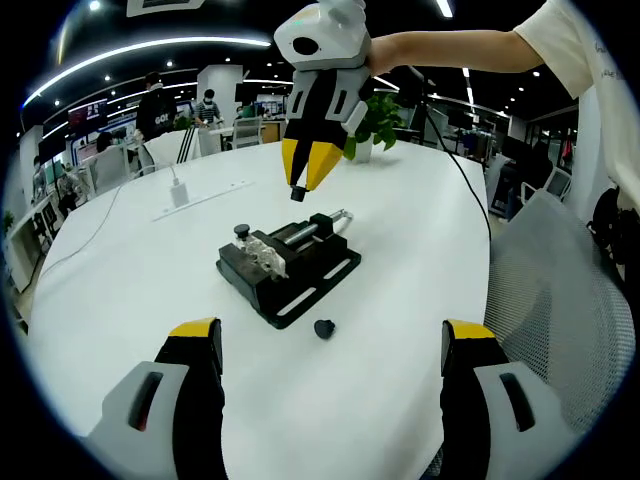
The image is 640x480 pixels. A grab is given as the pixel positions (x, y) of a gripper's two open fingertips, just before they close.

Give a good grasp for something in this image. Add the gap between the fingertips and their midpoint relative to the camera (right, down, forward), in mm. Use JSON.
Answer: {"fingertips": [[321, 316], [328, 348]], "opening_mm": 37, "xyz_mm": [-3, 94, 184]}

